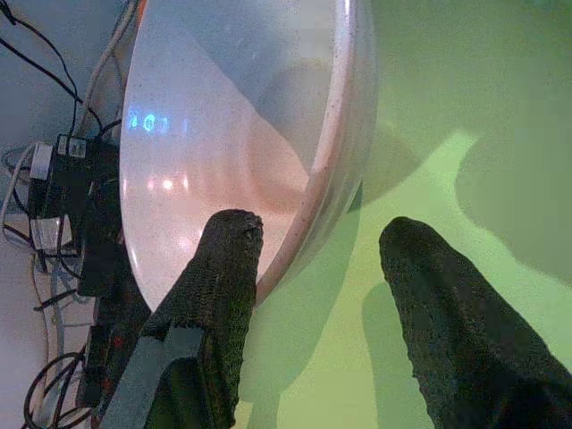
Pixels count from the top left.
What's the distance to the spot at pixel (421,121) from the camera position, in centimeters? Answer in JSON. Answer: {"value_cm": 13.2}
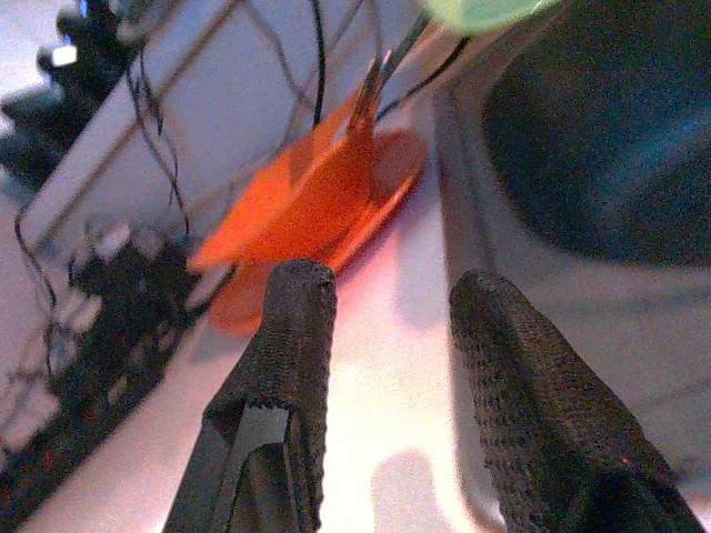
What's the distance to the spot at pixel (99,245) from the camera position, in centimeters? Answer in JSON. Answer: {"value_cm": 58.3}
